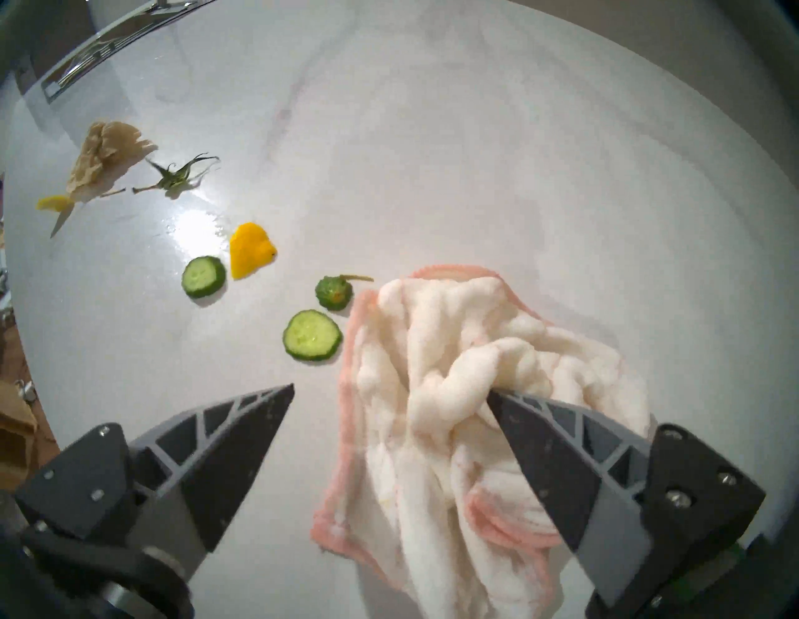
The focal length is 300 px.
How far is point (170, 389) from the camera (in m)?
0.147
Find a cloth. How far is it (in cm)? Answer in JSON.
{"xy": [478, 514], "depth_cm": 10.0}
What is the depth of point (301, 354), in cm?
15.3
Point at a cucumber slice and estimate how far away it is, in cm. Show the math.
Pixel: (312, 336)
Edges: (300, 359), (324, 314)
Apparent size = sqrt((324 - 300)^2 + (359 - 314)^2) = 51 px
True size ≈ 2.7 cm
Depth = focal length * true size / apparent size = 300 * 2.7 / 51 = 15.9 cm
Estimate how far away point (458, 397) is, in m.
0.098
